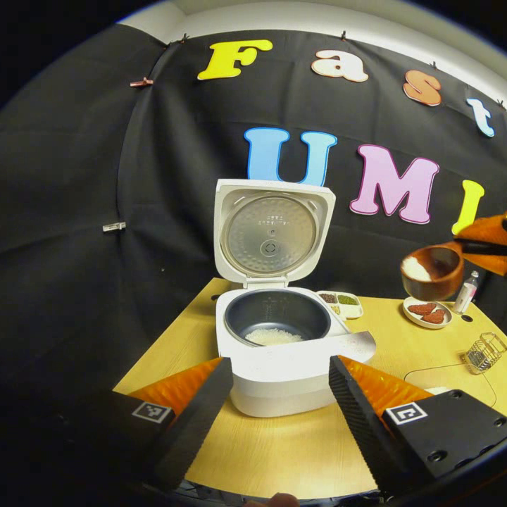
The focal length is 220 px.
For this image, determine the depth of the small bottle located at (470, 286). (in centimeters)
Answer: roughly 60.2 cm
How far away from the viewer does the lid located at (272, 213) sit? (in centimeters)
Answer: roughly 43.1 cm
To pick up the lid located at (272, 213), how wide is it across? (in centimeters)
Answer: roughly 23.3 cm
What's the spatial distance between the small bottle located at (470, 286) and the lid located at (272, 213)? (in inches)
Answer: roughly 30.3 in
